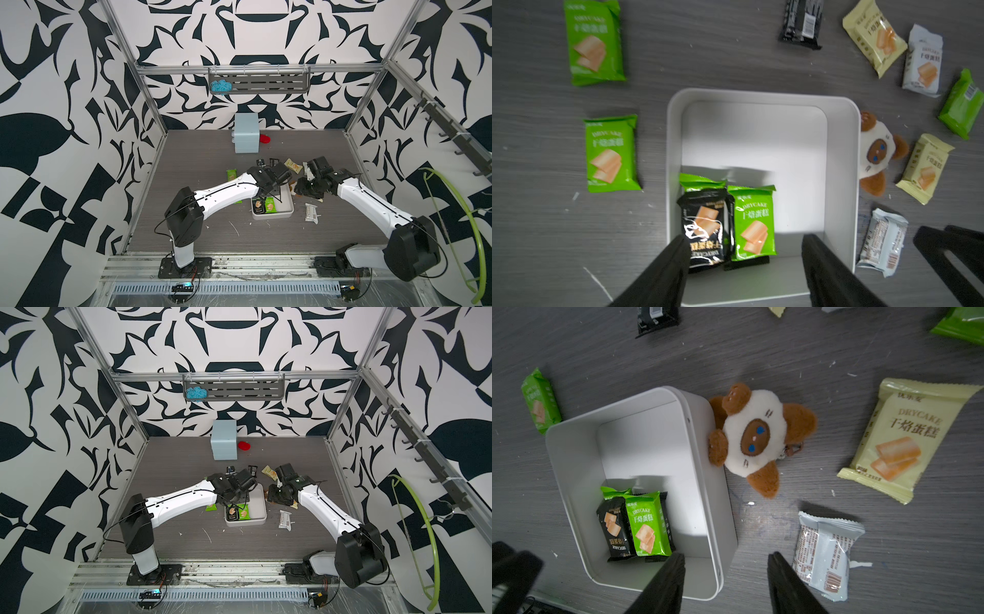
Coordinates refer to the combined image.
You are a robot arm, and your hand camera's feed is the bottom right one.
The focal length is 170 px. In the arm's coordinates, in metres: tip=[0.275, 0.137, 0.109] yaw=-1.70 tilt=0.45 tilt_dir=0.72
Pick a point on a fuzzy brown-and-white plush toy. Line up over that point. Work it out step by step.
Fuzzy brown-and-white plush toy: at (747, 432)
Where the gripper would land: (764, 495)
Error right in the image ~ -0.009 m
Error up in the image ~ 0.064 m
Image right, in the arm's axes = (cos(yaw), sin(yaw)) = (cos(-1.70), sin(-1.70)) = (-0.129, -0.992)
Image up, in the arm's axes = (-sin(yaw), cos(yaw)) = (0.992, -0.129)
Move = error right * image right + error up * image up = -0.009 * (-0.129, -0.992) + 0.064 * (0.992, -0.129) = (0.065, 0.001) m
Target = tip + move = (0.275, 0.137) + (0.065, 0.001) = (0.340, 0.138) m
Distance to move = sqrt(0.065**2 + 0.001**2) = 0.065 m
Lined up to begin with (within 0.02 m)? 0.065 >= 0.02, so no
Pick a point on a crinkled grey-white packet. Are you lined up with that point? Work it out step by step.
Crinkled grey-white packet: at (824, 554)
Where the gripper would land: (764, 495)
Error right in the image ~ 0.061 m
Error up in the image ~ -0.042 m
Image right, in the arm's axes = (cos(yaw), sin(yaw)) = (cos(-1.70), sin(-1.70)) = (-0.129, -0.992)
Image up, in the arm's axes = (-sin(yaw), cos(yaw)) = (0.992, -0.129)
Move = error right * image right + error up * image up = 0.061 * (-0.129, -0.992) + (-0.042) * (0.992, -0.129) = (-0.050, -0.055) m
Target = tip + move = (0.275, 0.137) + (-0.050, -0.055) = (0.225, 0.082) m
Distance to move = sqrt((-0.050)**2 + (-0.055)**2) = 0.074 m
Lined up (within 0.02 m)? 0.074 >= 0.02, so no
